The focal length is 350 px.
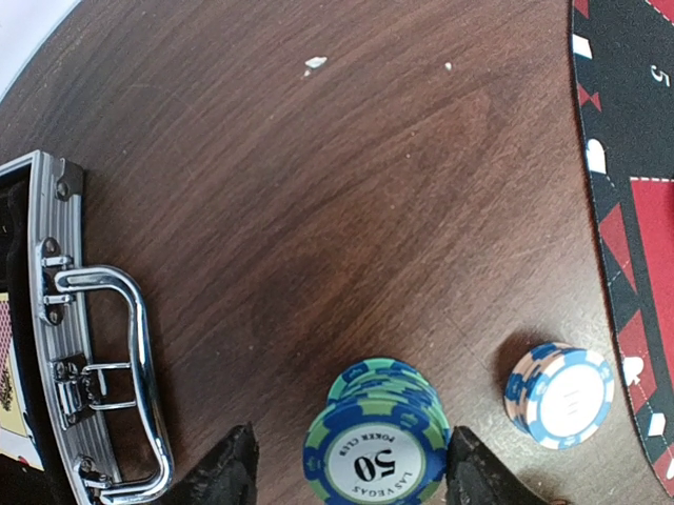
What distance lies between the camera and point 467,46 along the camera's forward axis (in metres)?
0.127

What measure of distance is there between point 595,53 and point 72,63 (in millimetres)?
281

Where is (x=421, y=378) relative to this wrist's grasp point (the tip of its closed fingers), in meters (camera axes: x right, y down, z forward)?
(0.026, -0.011, 0.030)

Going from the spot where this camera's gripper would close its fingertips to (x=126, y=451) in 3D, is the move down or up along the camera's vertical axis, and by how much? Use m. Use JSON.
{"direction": "down", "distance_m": 0.039}

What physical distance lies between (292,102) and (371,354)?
103 millimetres

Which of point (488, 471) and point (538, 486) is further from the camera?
point (538, 486)

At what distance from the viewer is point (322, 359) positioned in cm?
12.9

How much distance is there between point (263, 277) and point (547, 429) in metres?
0.121

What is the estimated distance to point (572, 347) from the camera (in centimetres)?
11.4

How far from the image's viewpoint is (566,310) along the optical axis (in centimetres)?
12.3

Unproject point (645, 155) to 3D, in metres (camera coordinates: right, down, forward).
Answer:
(0.138, -0.050, 0.119)

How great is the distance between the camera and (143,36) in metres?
0.138

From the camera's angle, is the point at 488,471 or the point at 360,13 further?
the point at 360,13

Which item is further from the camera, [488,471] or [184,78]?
[184,78]

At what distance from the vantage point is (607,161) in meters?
0.120

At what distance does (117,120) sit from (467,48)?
0.537 ft

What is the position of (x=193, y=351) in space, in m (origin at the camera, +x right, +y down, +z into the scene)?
(-0.062, 0.036, 0.132)

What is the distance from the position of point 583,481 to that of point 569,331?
0.079 m

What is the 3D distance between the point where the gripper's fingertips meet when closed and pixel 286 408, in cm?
4.4

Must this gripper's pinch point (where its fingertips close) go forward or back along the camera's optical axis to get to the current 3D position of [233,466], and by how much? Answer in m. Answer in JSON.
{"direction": "back", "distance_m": 0.022}

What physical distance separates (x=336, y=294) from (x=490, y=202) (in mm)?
68

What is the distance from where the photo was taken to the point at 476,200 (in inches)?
4.96

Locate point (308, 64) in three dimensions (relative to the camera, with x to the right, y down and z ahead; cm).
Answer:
(-1.6, -8.2, 13.1)

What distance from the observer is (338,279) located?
12.9cm

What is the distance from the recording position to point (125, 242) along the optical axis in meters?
0.135
